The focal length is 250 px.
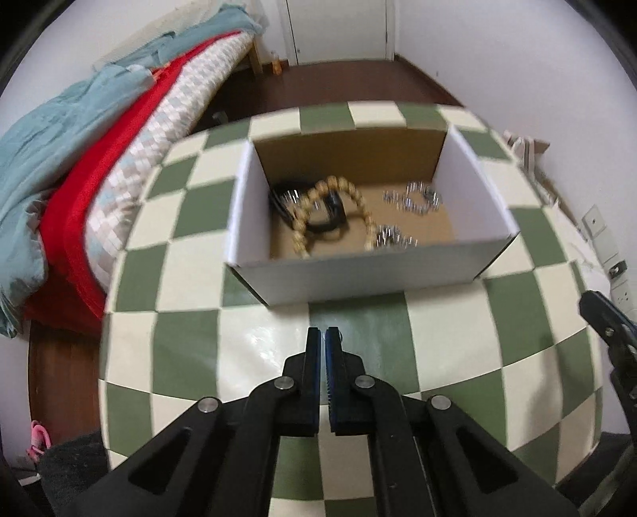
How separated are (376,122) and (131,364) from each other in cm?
40.8

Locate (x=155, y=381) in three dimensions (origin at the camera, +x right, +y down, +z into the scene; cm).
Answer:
(-14.6, 9.9, 16.2)

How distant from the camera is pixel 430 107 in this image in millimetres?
305

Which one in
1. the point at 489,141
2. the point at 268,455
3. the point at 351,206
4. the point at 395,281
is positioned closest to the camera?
the point at 268,455

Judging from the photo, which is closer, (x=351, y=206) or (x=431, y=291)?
(x=431, y=291)

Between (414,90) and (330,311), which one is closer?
(330,311)

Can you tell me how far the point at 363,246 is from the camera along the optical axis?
20.0 cm

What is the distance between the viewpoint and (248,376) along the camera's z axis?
6.42 inches

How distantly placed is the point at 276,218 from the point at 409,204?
0.126m

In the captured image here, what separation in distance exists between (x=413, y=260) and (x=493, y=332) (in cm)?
10.5

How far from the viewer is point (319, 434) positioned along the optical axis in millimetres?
141

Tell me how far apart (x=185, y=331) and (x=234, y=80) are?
221.4cm

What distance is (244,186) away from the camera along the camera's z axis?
0.151 meters

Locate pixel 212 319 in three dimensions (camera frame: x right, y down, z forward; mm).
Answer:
(-89, 41, 185)

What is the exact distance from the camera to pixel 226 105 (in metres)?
1.259

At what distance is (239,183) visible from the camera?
15.1 centimetres

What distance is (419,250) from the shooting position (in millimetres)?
123

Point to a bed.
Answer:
(118, 131)
